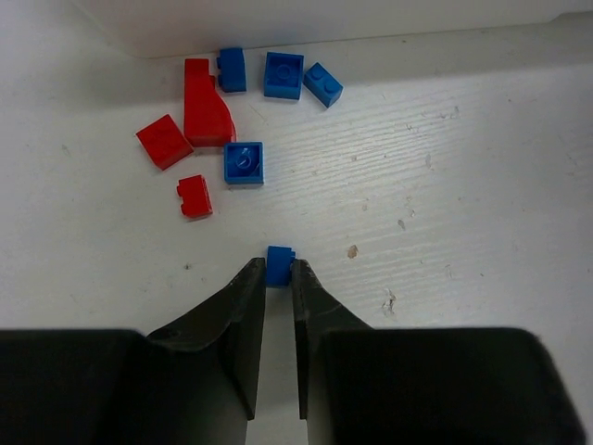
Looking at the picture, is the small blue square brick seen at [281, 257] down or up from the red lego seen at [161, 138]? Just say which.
down

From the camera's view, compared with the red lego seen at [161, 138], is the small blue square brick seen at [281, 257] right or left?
right

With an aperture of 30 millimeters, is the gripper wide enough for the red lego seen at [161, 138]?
yes

